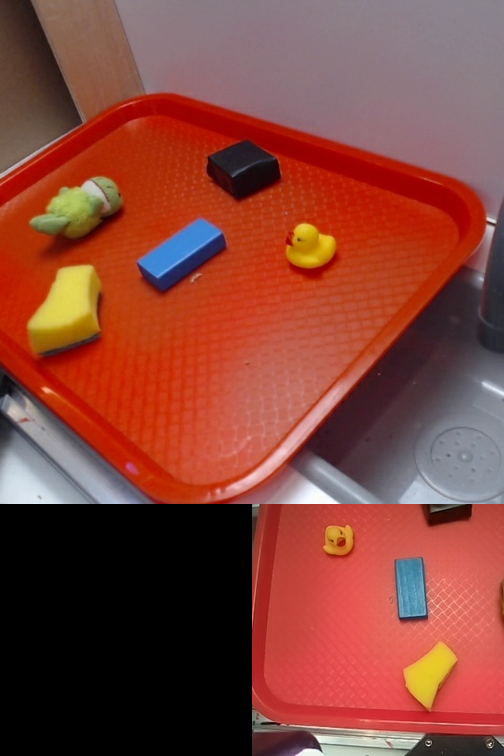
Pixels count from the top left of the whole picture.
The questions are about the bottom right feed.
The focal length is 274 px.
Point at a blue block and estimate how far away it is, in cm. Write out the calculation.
Position in the image: (411, 588)
Edges: (408, 557), (413, 617)
Apparent size = √((413 - 408)² + (617 - 557)²) = 60 px
Actual size ≈ 6.4 cm
Distance from the camera = focal length · actual size / apparent size = 274 · 6.4 / 60 = 29.2 cm
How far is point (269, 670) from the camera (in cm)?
29.1
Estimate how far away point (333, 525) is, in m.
0.305
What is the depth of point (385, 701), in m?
0.284
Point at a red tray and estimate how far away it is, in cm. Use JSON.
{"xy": [441, 695], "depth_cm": 28.0}
